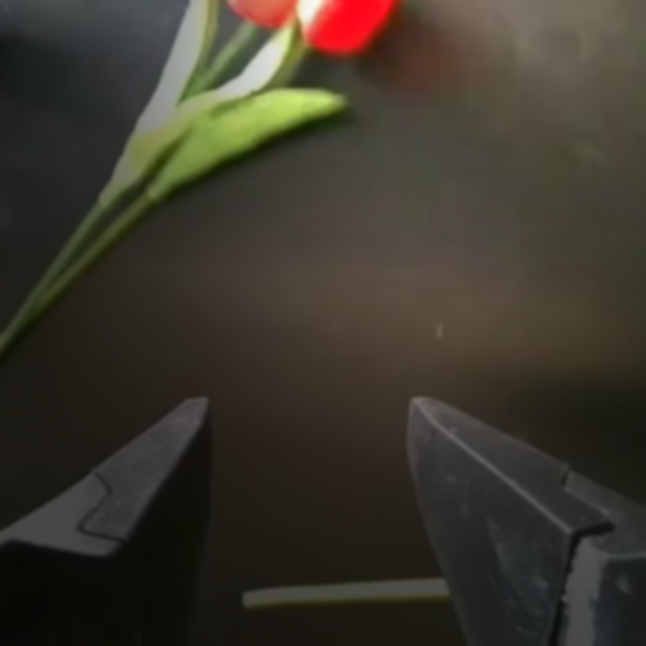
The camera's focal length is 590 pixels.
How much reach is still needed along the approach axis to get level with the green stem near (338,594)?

Roughly 77 millimeters.

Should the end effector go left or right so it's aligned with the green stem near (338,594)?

Looks like right.

